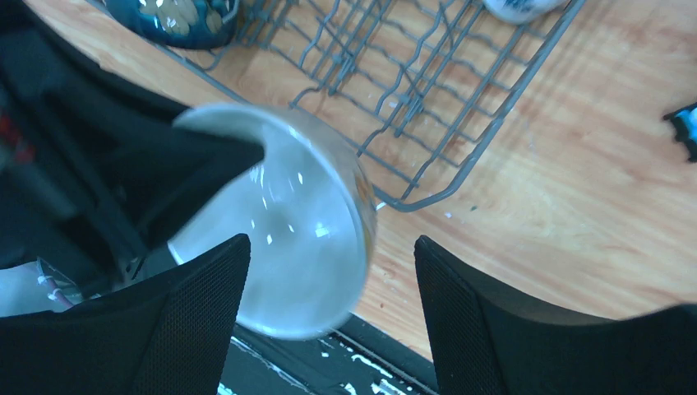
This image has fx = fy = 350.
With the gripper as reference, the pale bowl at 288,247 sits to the left.
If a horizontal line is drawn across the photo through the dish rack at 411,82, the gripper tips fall below it.
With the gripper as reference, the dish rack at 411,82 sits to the right.
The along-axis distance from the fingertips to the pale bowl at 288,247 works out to 2.7 centimetres.
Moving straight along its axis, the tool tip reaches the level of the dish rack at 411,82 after 23.5 centimetres.
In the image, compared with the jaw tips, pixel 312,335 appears lower.
